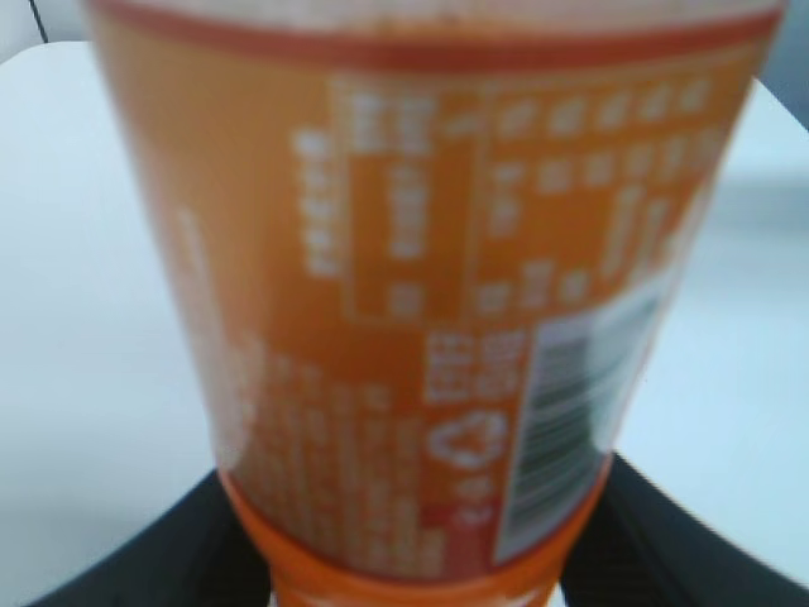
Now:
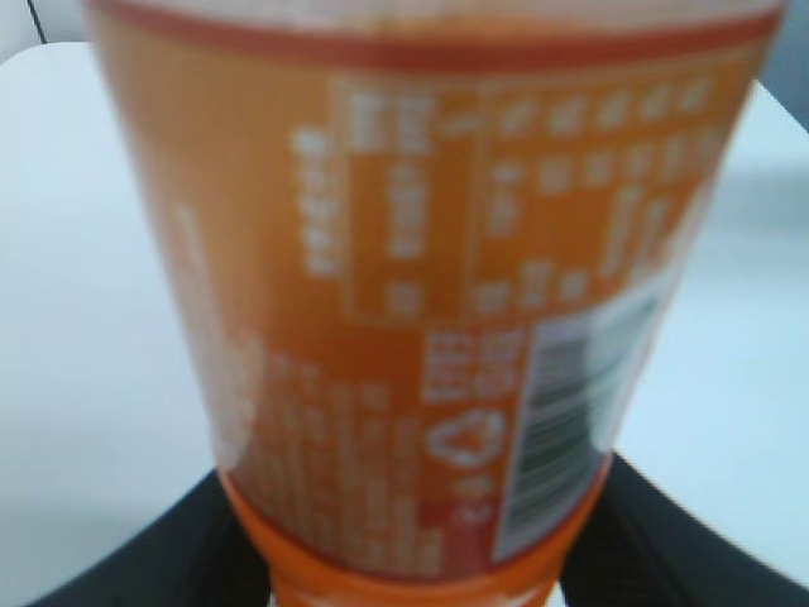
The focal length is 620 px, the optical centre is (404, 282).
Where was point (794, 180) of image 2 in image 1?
[795, 187]
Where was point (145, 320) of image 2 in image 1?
[146, 323]
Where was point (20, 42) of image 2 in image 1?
[22, 40]
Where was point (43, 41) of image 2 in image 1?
[45, 39]
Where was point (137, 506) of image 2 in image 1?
[136, 511]
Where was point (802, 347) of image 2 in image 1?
[803, 355]
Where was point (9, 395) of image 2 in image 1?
[8, 397]
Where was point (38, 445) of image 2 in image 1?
[37, 449]
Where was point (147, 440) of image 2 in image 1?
[146, 444]
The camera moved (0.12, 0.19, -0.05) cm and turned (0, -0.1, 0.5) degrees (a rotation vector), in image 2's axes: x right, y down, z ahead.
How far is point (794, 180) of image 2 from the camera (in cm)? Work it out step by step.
Same point in image 1: (795, 187)
Lens distortion: small
Corrected for the turn = (795, 187) rotated by (0, 0.1, -0.5) degrees = (796, 183)
Disparity in y = 183 - 180 = 3 px, too small to triangulate
Depth by eye ≈ 35.0 cm
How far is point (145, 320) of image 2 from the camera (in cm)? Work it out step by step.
Same point in image 1: (146, 323)
Lens distortion: small
Corrected for the turn = (146, 323) rotated by (0, 0.1, -0.5) degrees = (148, 325)
Disparity in y = 325 - 320 = 5 px, too small to triangulate
Depth by eye ≈ 25.4 cm
